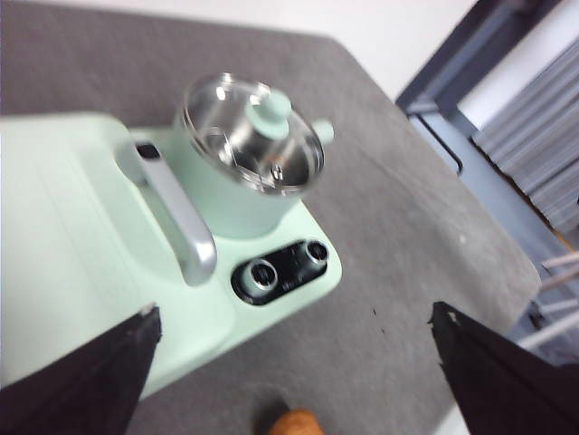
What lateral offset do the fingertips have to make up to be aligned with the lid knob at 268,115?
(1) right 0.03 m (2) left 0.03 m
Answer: 2
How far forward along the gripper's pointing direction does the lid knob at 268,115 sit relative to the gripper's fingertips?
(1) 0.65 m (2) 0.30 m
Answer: 2
